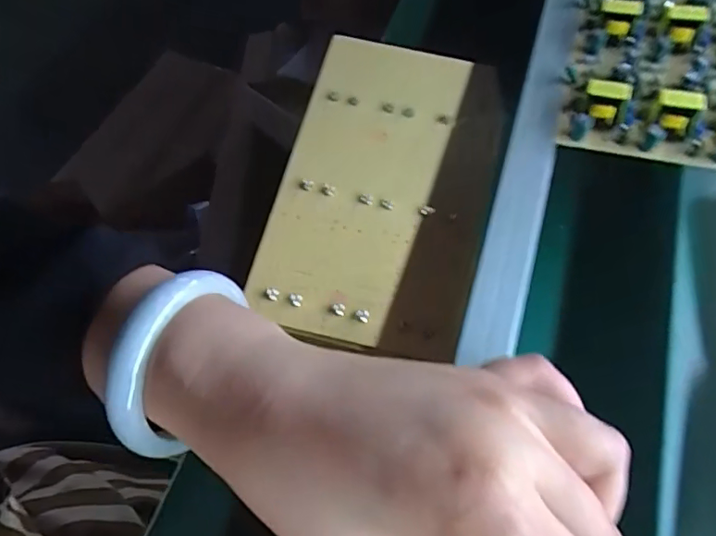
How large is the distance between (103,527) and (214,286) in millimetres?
231

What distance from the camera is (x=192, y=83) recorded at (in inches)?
55.42

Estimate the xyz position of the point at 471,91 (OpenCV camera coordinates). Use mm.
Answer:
(74, -115, 349)

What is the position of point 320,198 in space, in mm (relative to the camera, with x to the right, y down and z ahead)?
(-21, -40, 304)

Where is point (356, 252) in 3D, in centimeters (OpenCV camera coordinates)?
(-0.1, -0.8, 28.7)

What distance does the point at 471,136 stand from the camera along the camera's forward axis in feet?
1.08

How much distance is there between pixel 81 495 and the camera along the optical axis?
0.36m

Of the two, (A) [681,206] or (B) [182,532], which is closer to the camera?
(B) [182,532]

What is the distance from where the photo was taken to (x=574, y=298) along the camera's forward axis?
346 millimetres

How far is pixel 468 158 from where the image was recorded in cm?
31.6

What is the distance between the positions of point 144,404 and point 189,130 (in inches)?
56.49

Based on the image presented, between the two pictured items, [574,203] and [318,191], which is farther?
[574,203]

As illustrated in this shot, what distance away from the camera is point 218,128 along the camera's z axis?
141.5 centimetres

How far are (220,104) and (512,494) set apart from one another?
4.468 ft

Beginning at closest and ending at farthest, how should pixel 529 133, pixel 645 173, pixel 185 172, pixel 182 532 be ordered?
pixel 182 532 → pixel 529 133 → pixel 645 173 → pixel 185 172

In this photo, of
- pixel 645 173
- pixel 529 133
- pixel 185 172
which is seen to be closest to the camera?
pixel 529 133

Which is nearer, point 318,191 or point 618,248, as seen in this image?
point 318,191

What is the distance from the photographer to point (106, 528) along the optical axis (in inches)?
13.59

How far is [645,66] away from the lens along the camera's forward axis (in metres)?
0.31

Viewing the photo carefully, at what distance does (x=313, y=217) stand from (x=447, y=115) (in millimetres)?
110

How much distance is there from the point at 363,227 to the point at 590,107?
140 millimetres

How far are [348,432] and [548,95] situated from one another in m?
0.25

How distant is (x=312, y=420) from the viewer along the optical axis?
158 millimetres
